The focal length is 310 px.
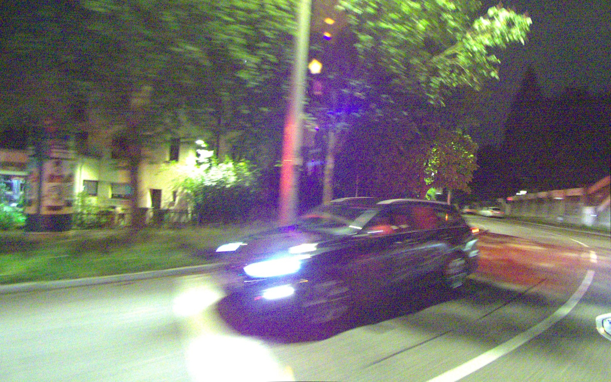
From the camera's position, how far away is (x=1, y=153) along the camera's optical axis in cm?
1619

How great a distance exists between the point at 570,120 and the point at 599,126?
3353 millimetres

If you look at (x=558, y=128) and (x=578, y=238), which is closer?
(x=578, y=238)

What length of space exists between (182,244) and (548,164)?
40.1 meters

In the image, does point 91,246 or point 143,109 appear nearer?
point 91,246

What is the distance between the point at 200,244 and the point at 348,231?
4703mm

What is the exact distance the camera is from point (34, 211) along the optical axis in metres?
10.7

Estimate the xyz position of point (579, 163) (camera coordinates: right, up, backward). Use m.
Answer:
(25.91, 2.70, -29.89)

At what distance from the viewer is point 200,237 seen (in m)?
8.18

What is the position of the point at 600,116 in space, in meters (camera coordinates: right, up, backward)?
(28.51, 7.22, -30.47)

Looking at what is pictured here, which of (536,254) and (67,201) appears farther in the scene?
(67,201)

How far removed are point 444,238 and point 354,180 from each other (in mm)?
10722

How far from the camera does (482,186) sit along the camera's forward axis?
6286 cm

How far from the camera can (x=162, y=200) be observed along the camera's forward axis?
16.4 metres

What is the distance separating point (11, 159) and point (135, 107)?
13.5 metres

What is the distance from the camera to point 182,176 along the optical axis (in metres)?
16.0

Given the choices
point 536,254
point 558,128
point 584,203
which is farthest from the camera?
point 558,128

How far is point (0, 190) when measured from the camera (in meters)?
17.7

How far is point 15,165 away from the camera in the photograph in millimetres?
16299

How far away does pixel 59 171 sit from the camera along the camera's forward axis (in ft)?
36.3

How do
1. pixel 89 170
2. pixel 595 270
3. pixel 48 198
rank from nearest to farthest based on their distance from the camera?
pixel 595 270 → pixel 48 198 → pixel 89 170

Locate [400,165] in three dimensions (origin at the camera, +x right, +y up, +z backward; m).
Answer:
(4.31, 1.26, -14.63)

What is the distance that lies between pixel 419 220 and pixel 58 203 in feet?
40.2
